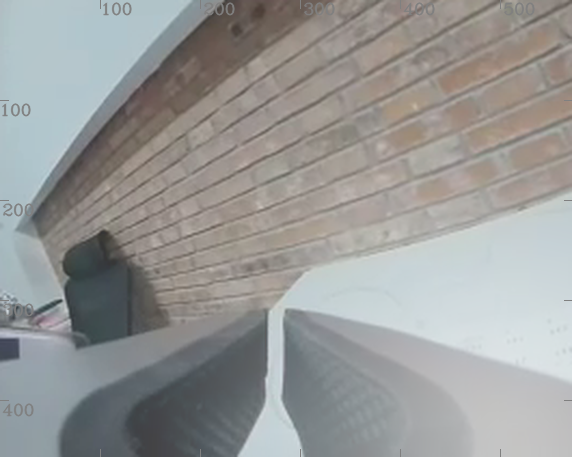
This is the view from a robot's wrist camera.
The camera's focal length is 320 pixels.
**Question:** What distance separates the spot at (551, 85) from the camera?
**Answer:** approximately 44.2 cm

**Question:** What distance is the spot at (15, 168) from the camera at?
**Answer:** approximately 153.6 cm

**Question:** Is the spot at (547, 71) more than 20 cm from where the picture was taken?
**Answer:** yes

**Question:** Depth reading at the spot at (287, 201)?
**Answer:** approximately 82.0 cm

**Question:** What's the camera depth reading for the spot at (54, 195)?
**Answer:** approximately 166.3 cm

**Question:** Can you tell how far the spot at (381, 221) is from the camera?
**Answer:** approximately 71.5 cm

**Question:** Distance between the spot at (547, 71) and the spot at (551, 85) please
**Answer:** approximately 2.4 cm

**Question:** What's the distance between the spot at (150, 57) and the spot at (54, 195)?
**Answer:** approximately 140.0 cm

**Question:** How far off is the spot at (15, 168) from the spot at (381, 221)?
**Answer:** approximately 197.9 cm

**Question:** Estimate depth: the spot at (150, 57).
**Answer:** approximately 72.5 cm

